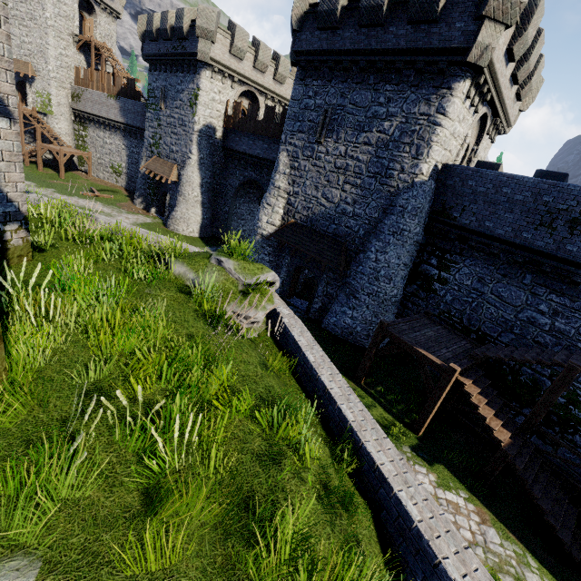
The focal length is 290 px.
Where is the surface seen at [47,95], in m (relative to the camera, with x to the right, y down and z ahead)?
(-29.34, -23.52, 35.09)

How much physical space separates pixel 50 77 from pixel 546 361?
5219cm

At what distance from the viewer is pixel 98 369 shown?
414cm

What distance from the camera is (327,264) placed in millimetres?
17703

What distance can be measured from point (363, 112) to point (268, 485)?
16904 millimetres

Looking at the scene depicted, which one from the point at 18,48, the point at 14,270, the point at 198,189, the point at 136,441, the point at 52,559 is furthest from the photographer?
the point at 18,48

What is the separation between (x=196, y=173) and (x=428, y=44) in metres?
19.9

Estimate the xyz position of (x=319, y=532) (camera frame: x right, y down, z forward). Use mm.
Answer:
(320, 2708, 3252)

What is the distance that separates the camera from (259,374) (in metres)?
5.23

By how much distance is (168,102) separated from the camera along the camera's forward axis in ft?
87.9

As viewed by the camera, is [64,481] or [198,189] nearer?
[64,481]

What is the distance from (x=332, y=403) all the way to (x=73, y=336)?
14.8ft

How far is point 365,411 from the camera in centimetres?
506

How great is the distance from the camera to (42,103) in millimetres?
35531

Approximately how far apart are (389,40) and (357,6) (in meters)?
2.67

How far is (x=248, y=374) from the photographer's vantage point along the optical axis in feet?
16.9

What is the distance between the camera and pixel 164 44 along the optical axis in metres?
25.1

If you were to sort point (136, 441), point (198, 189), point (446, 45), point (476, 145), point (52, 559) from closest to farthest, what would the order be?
point (52, 559)
point (136, 441)
point (446, 45)
point (476, 145)
point (198, 189)

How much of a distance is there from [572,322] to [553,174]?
7907 mm

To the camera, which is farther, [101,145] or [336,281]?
[101,145]

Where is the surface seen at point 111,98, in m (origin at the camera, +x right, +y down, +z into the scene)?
(-20.95, -22.43, 33.94)

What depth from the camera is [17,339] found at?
14.4 ft

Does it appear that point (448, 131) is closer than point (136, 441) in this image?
No
